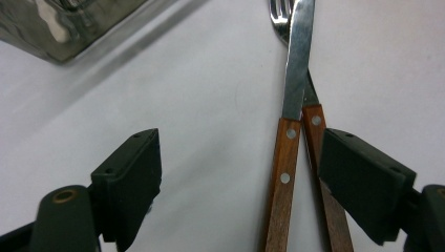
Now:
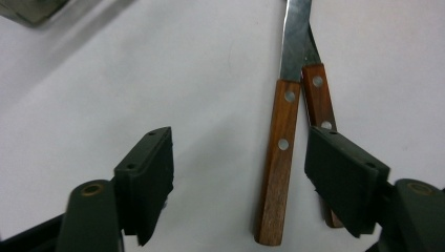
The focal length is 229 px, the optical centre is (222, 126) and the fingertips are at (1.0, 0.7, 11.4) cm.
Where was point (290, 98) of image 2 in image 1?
[291, 135]
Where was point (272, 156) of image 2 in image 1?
[274, 189]
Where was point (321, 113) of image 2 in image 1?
[320, 149]
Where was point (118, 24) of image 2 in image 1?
[135, 63]
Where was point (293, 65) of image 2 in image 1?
[294, 105]
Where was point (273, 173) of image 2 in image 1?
[275, 205]
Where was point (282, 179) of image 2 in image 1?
[284, 211]
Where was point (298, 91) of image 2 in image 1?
[299, 129]
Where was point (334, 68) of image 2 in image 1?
[331, 108]
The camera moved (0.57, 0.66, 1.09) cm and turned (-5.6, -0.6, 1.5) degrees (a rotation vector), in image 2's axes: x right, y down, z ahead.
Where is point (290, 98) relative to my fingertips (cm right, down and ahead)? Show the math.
Match in image 1: (291, 135)
Lens distortion: small
Without the rotation = (291, 135) rotated by (5.6, 0.6, -1.5) degrees = (294, 111)
Disparity in y = 111 - 98 = 13 px
Pixels from centre = 111 - 126 = -15 px
Depth = (focal length * move down - pixels from centre * move ahead) / disparity = (229 * 0.66 - (-15) * 1.09) / 13 = (151.14 - (-16.35)) / 13 = 167.49 / 13 = 12.9 cm
Right of the camera = (x - centre x) * depth / focal length = (290 - 222) * 12.9 / 229 = 3.8 cm
Down from the camera = (y - centre y) * depth / focal length = (98 - 126) * 12.9 / 229 = -1.6 cm
Offset = (right, down, depth) - fingertips = (3.8, -1.6, 12.9) - (1.0, 0.7, 11.4) = (2.8, -2.3, 1.5) cm
Between the fingers? no
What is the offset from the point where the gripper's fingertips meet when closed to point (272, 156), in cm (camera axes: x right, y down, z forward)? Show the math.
Match in image 1: (274, 189)
Lens distortion: small
Without the rotation = (274, 189) rotated by (5.6, 0.6, -1.5) degrees = (277, 164)
Disparity in y = 164 - 156 = 8 px, too small to triangulate
Estimated depth ≈ 13.2 cm
Right of the camera = (x - centre x) * depth / focal length = (272 - 222) * 13.2 / 229 = 2.9 cm
Down from the camera = (y - centre y) * depth / focal length = (156 - 126) * 13.2 / 229 = 1.7 cm
Offset = (right, down, depth) - fingertips = (2.9, 1.7, 13.2) - (1.0, 0.7, 11.4) = (1.9, 1.0, 1.8) cm
Between the fingers? maybe
